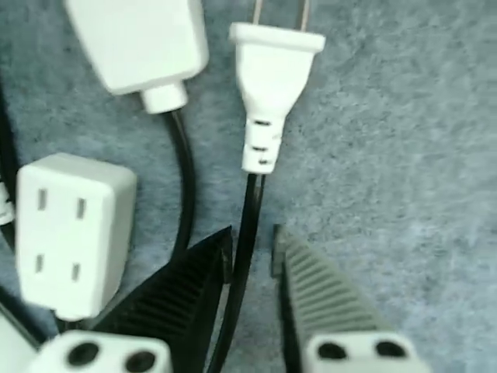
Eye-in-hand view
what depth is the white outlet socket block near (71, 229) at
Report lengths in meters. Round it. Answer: The camera is 0.10 meters from the white outlet socket block near (71, 229).
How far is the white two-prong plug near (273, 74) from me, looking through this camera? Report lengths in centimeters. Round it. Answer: 9 centimeters from the camera.
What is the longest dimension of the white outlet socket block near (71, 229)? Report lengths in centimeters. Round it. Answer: That's around 5 centimeters.
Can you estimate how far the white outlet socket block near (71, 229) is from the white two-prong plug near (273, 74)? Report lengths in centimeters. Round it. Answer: About 7 centimeters, straight-line.
